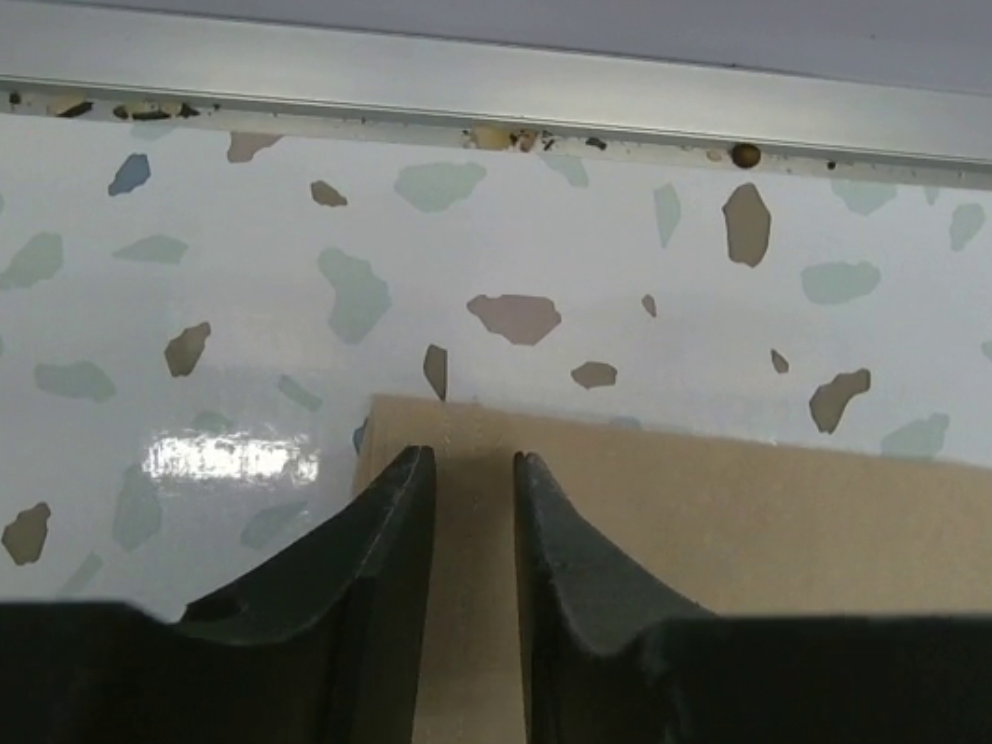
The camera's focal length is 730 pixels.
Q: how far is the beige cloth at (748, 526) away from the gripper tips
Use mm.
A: 68
